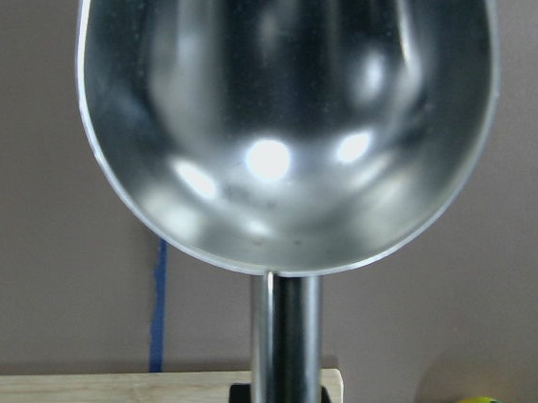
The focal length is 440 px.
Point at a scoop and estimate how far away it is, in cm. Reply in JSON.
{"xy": [288, 102], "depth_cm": 13.2}
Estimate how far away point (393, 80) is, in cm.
13.2
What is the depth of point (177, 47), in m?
0.13
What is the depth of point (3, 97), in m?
0.29
